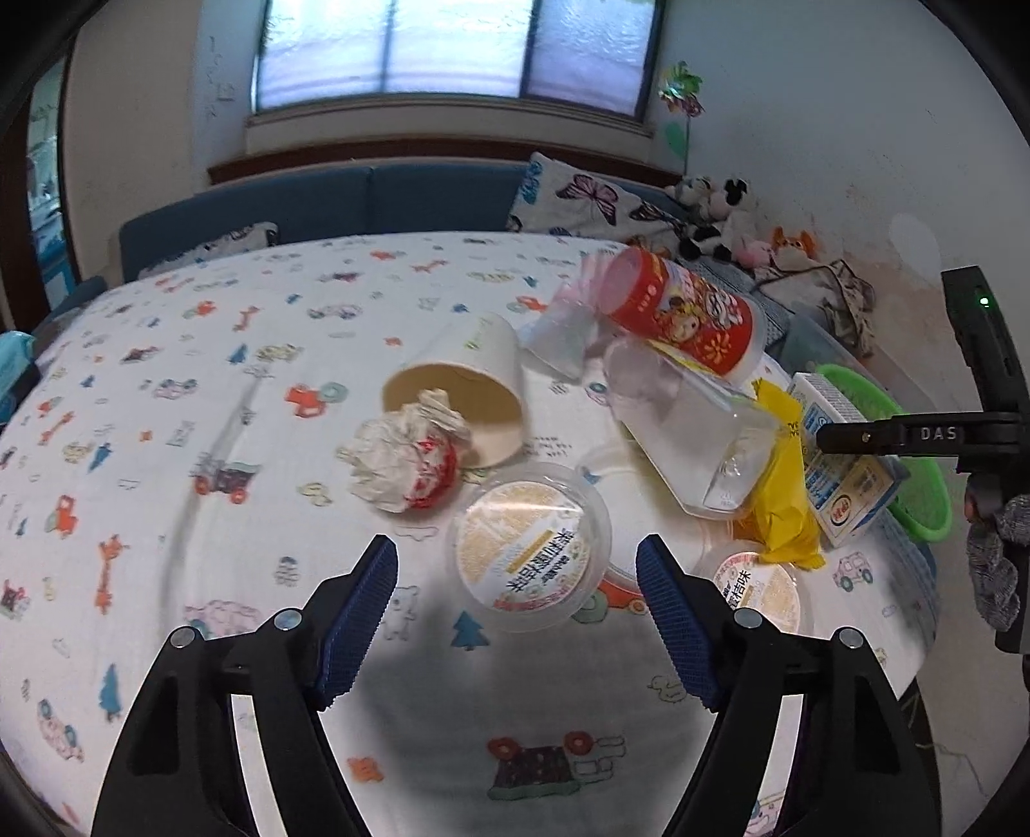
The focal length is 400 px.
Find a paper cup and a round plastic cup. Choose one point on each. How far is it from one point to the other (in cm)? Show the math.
Paper cup: at (474, 361), depth ≈ 18.8 cm
Round plastic cup: at (531, 539), depth ≈ 15.4 cm
Offset across the image ≈ 8.1 cm
Depth offset = 18.8 - 15.4 = 3.4 cm
Distance = sqrt(offset across the image^2 + depth offset^2) = sqrt(8.1^2 + 3.4^2) = 8.8 cm
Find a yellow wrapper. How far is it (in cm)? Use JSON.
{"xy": [785, 524], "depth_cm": 14.6}
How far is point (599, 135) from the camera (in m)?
1.563
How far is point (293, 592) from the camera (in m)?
0.153
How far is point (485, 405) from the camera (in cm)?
19.3
